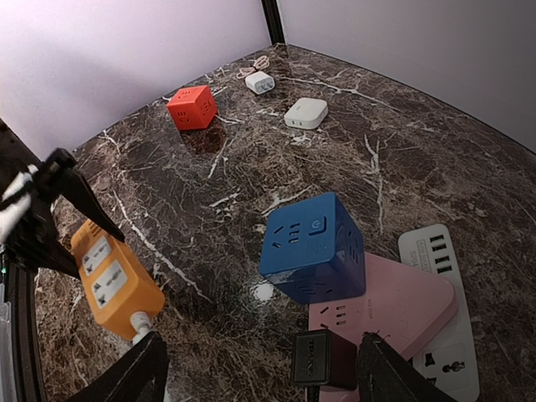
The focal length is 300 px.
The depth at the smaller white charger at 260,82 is 53.2 cm.
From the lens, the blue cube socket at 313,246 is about 19.1 cm away.
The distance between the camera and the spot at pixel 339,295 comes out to 21.3 cm.
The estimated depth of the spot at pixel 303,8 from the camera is 62.4 cm.
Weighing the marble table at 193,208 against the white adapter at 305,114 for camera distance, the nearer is the marble table.
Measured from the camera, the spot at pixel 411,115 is 41.6 cm away.
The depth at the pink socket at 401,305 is 18.8 cm.
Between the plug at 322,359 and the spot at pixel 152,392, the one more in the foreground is the spot at pixel 152,392.
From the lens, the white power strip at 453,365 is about 16.5 cm away.
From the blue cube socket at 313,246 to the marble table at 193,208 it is 22.5 cm.
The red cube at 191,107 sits 46.8 cm from the camera.
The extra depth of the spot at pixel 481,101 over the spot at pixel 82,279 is 16.7 cm.
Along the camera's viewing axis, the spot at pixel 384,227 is 30.0 cm out.
